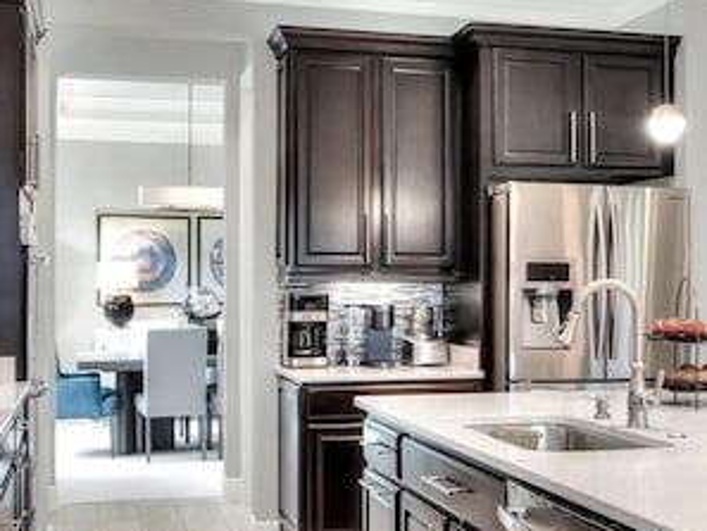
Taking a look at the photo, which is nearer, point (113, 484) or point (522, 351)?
point (522, 351)

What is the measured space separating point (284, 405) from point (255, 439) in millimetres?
294

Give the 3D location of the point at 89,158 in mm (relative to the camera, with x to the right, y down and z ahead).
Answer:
(-2435, -986, 9693)

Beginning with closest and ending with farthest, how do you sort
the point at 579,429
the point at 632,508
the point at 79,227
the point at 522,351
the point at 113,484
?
1. the point at 632,508
2. the point at 579,429
3. the point at 522,351
4. the point at 113,484
5. the point at 79,227

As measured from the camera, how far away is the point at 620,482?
6.62ft

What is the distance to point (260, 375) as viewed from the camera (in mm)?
5266

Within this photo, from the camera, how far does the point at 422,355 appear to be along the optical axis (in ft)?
17.5

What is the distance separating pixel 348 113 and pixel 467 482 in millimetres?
2830

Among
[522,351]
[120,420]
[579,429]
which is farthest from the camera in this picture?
[120,420]

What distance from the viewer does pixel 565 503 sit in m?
2.08

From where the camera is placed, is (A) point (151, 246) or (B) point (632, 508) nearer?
(B) point (632, 508)

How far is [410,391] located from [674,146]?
182 centimetres

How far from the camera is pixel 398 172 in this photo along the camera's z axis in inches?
202

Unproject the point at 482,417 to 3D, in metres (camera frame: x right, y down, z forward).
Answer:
(0.37, 0.44, 2.99)

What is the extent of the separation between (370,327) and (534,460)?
3.23 meters

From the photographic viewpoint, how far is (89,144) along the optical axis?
969 cm

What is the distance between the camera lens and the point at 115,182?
976cm

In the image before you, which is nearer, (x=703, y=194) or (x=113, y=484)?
(x=703, y=194)

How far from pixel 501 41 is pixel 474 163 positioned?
59 centimetres

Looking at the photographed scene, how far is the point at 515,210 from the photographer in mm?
4738

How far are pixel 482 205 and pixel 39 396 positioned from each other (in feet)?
7.38

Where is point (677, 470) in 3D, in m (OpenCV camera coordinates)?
(0.68, 0.43, 2.16)

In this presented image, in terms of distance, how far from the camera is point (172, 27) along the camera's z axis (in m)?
5.28
